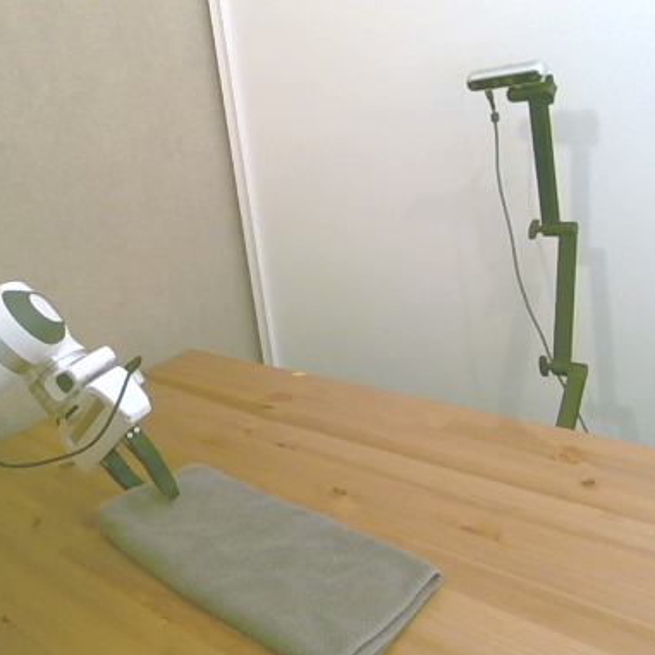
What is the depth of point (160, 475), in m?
0.838
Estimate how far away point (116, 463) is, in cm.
90.2
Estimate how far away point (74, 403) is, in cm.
85.8
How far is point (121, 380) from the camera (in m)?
0.824
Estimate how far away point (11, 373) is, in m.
0.787
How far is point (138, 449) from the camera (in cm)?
83.5
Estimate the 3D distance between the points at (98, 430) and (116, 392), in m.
0.082
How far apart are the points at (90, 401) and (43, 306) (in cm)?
13.0
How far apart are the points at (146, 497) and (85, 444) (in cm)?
10.8
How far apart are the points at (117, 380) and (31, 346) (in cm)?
10.7
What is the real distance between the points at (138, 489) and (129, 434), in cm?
11.0
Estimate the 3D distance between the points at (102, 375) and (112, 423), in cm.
6.2
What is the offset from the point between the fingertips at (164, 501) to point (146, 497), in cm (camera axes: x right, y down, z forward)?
-2.8, 0.4, 2.7
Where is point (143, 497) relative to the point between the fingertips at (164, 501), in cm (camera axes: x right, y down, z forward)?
-3.2, 0.4, 2.5
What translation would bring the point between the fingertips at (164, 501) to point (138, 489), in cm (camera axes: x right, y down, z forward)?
-3.9, -0.7, 2.7
